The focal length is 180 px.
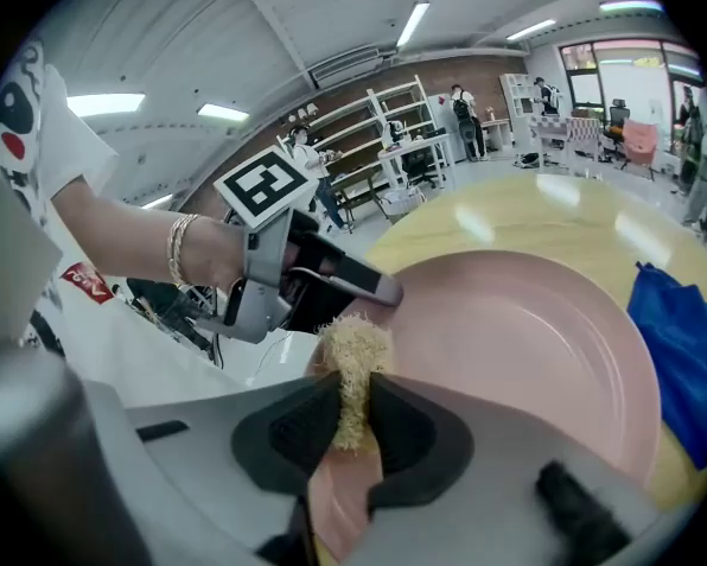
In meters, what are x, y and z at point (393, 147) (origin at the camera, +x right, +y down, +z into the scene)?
(0.475, -1.638, 1.842)

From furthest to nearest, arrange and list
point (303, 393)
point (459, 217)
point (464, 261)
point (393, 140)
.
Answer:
point (393, 140) → point (459, 217) → point (464, 261) → point (303, 393)

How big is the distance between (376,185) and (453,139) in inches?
81.58

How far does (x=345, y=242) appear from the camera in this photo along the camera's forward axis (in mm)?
2509

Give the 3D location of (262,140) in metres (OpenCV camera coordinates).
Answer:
(-2.187, -3.437, 3.389)

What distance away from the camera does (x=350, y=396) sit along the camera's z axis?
0.311 feet

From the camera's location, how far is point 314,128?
3.119 meters

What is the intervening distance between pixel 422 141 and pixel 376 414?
2.516 metres

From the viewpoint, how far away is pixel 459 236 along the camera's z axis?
23.7cm

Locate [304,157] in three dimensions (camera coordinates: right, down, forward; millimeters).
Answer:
(-649, -1657, 2040)

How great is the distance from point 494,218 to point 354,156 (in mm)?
4234

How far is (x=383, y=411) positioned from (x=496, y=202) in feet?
1.190

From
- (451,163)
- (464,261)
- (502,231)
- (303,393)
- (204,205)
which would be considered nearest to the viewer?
(303,393)

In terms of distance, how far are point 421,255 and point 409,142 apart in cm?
240.7

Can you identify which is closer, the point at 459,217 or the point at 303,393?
the point at 303,393

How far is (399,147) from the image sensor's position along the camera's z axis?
5.966 feet

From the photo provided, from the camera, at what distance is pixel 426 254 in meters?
0.245

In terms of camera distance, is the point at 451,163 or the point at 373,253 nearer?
the point at 373,253

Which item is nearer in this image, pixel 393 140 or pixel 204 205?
pixel 393 140

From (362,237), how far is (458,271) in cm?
228.3

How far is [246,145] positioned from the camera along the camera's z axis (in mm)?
3419

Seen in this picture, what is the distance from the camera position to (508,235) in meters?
0.191

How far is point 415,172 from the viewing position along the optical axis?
2.690 m
